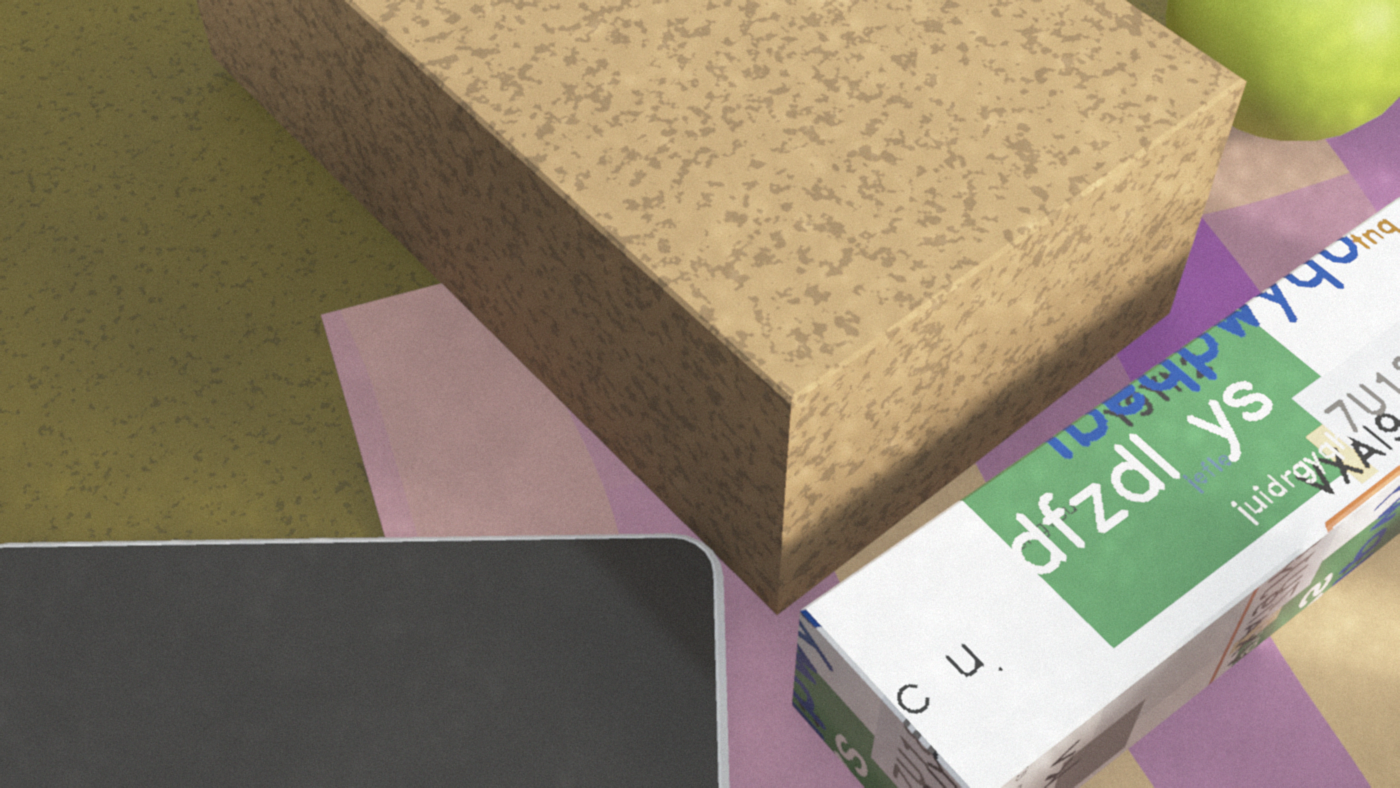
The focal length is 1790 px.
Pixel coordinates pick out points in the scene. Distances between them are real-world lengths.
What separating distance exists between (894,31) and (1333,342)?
10.7cm

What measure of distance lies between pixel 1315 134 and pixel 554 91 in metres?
0.189

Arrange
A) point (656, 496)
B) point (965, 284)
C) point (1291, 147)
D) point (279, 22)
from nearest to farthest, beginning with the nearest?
point (965, 284), point (656, 496), point (279, 22), point (1291, 147)

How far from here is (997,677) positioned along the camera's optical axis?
1.027ft

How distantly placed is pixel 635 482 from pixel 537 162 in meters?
0.079

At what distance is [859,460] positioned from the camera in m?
0.342

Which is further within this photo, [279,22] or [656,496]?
[279,22]

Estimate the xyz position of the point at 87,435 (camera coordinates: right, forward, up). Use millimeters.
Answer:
(-135, 395, -9)

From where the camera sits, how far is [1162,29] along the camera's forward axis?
361 mm

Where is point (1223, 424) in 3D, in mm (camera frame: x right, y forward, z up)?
(101, 345, -6)

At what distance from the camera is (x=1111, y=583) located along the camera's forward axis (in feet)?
1.064

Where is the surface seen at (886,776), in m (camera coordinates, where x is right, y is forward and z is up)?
(0.034, 0.329, -0.070)

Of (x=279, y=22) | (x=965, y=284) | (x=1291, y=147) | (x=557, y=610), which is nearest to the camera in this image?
(x=965, y=284)

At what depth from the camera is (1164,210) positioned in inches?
14.45

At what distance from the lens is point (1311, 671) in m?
0.357

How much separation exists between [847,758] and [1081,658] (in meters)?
0.052

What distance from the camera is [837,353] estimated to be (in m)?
0.311

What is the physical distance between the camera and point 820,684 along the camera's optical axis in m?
0.333

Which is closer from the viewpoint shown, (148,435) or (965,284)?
(965,284)

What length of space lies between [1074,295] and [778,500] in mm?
79

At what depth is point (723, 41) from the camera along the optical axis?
0.359 m

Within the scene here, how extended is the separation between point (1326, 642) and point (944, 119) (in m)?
0.131

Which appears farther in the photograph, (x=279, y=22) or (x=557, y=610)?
(x=279, y=22)
